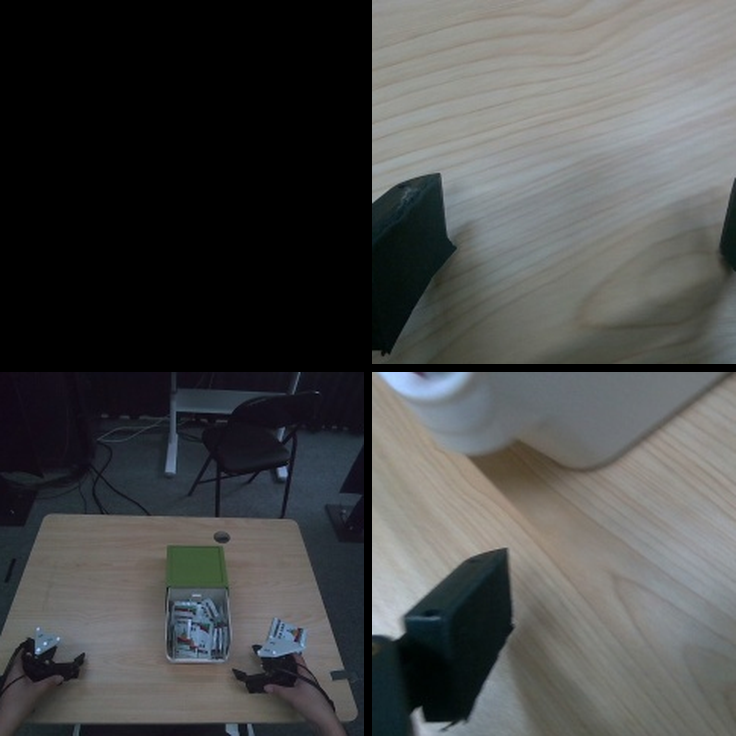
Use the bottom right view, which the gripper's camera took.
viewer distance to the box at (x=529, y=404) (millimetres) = 91
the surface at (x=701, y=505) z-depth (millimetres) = 120
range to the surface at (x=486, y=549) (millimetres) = 124
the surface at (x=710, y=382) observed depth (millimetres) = 141
